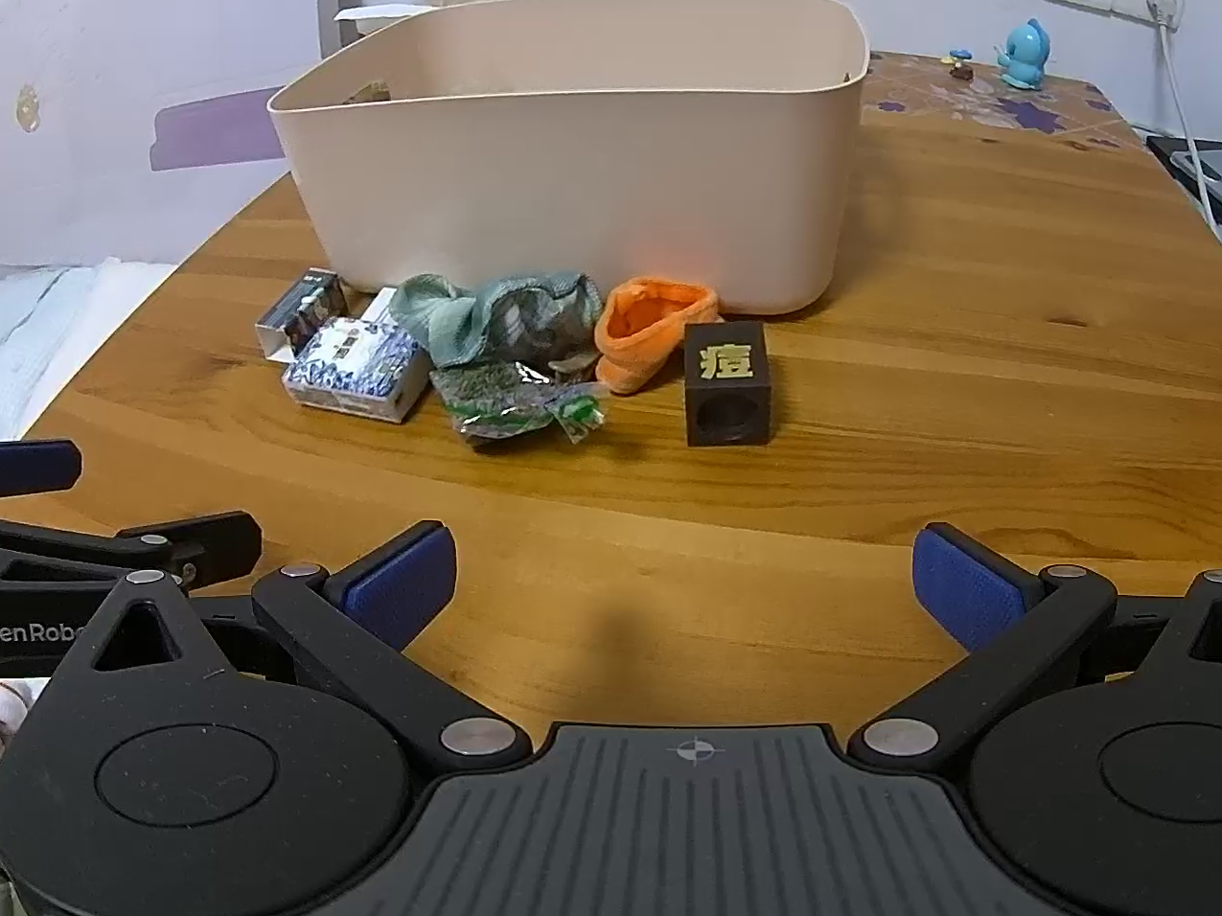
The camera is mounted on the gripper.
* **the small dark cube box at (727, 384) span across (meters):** 0.032
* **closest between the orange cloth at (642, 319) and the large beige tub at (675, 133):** large beige tub
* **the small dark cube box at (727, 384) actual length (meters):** 0.049
